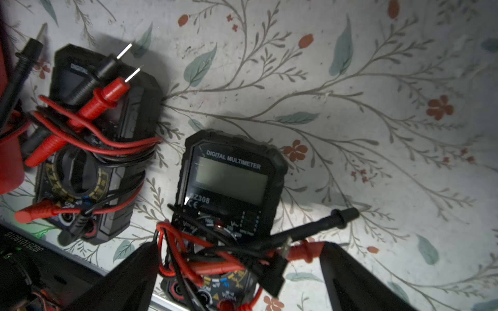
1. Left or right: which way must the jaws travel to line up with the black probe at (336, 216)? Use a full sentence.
For alignment with the black probe at (336, 216), the direction of travel is right.
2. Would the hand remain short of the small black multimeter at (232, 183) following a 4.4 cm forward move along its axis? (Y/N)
N.
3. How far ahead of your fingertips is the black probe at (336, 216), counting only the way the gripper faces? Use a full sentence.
Along where the gripper points, the separation between its tips and the black probe at (336, 216) is 0.026 m.
